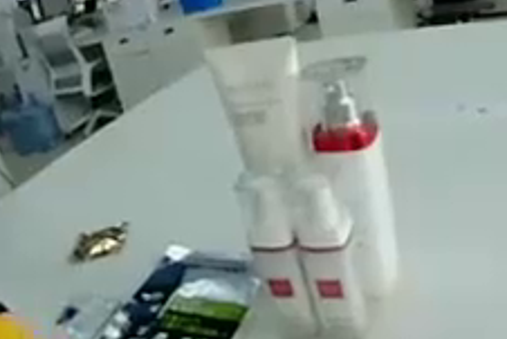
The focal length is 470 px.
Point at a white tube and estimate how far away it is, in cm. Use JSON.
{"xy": [254, 72], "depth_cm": 28.2}
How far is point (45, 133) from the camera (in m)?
3.321
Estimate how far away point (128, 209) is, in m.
0.527
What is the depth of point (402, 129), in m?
0.578
